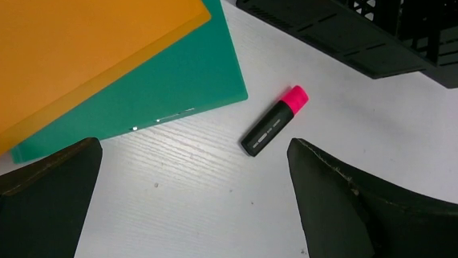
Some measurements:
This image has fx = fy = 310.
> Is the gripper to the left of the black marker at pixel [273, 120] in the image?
Yep.
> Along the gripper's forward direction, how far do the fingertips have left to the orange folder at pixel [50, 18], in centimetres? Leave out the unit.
14.9
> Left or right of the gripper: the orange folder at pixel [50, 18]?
left
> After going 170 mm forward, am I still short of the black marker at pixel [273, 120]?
Nope.
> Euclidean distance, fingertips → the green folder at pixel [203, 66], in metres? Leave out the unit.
0.197
